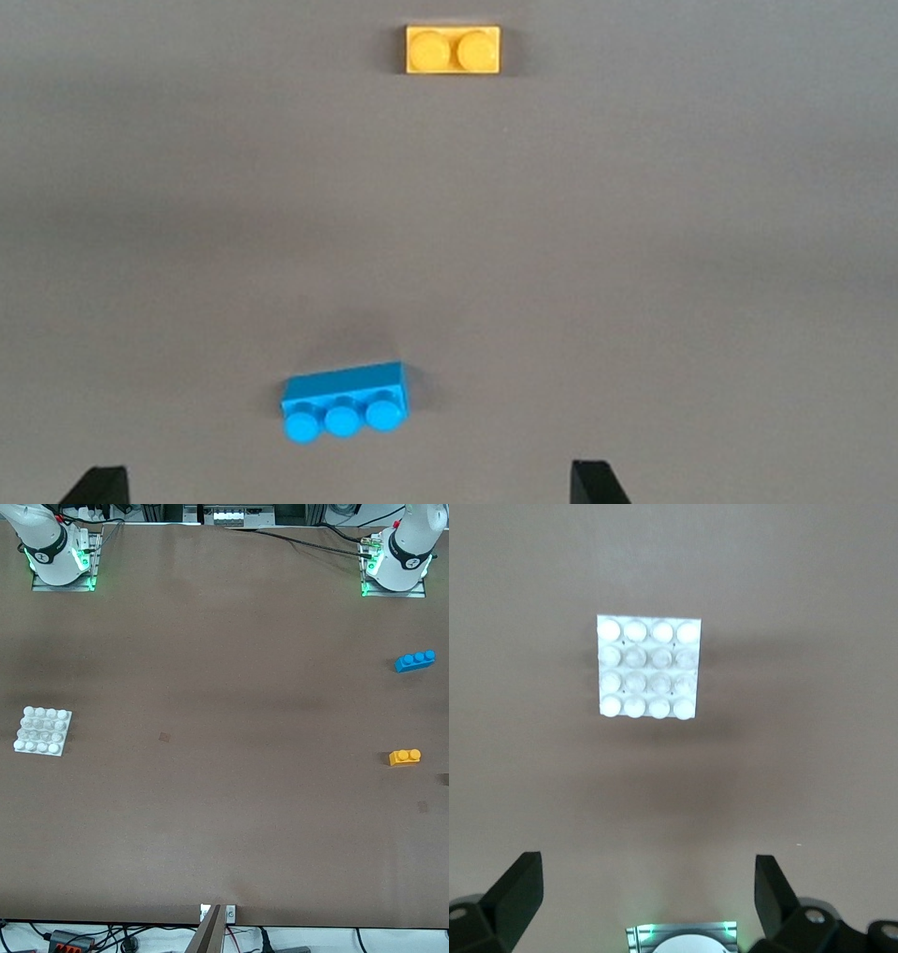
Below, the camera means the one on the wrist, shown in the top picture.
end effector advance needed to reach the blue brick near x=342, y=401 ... 15.8 in
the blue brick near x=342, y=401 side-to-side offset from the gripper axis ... Left 1.4 in
